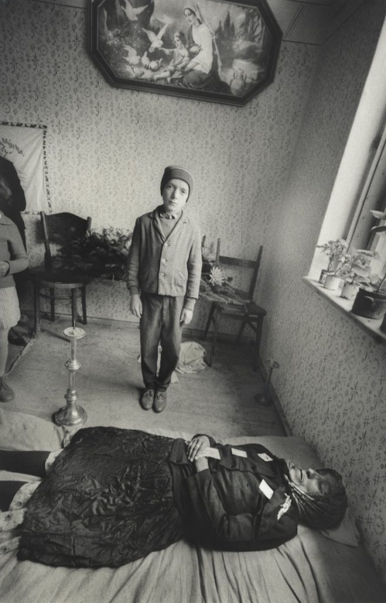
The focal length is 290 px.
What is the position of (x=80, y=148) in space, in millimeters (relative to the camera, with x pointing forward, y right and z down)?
(2969, -1133, -1544)

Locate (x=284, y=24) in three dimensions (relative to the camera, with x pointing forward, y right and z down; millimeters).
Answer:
(2541, 792, -2396)

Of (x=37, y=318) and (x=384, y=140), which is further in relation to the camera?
(x=37, y=318)

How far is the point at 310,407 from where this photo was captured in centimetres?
194

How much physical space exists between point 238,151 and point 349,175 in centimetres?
136

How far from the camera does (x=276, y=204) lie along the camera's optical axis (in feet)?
10.3

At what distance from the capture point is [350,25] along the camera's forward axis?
2.19 metres

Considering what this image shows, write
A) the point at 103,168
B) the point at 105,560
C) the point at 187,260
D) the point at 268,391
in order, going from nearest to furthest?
the point at 105,560, the point at 187,260, the point at 268,391, the point at 103,168

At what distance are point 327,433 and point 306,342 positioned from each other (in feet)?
2.07

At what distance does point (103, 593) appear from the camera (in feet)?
3.41

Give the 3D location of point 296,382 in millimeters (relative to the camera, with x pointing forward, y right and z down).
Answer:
(2193, 771, 604)

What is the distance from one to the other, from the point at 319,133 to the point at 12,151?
2898 mm

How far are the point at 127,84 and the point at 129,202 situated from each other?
3.46 ft

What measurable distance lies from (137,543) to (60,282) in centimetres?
216

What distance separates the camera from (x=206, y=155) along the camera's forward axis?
3.00m

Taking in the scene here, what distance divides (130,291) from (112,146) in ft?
5.85

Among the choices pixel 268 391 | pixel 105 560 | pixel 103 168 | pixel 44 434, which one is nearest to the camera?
pixel 105 560

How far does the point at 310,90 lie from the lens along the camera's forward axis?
9.17 feet

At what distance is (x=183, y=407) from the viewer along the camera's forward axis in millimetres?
2271

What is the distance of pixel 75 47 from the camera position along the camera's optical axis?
8.79 feet

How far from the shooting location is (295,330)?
2.35 meters

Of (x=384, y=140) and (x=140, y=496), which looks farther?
(x=384, y=140)
